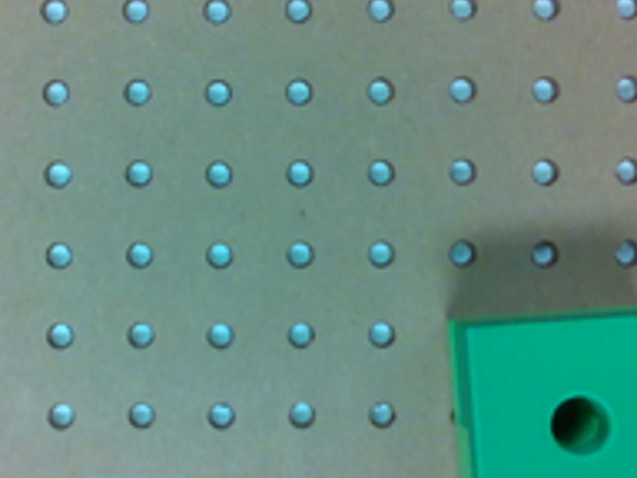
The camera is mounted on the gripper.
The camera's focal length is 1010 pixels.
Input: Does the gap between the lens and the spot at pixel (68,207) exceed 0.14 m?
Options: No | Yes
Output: Yes
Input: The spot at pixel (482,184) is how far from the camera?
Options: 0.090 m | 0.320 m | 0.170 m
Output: 0.320 m
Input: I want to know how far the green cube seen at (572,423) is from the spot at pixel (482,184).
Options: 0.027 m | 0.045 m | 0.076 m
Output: 0.076 m
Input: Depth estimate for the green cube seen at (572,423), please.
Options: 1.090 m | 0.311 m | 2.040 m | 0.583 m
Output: 0.311 m
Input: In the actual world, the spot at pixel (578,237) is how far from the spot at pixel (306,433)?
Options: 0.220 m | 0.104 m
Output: 0.104 m
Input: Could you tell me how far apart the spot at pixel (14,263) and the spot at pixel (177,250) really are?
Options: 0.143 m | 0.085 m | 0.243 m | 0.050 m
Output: 0.050 m
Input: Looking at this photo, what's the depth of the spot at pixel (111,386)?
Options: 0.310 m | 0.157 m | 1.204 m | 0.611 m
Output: 0.310 m
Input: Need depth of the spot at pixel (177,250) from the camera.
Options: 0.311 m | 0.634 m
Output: 0.311 m
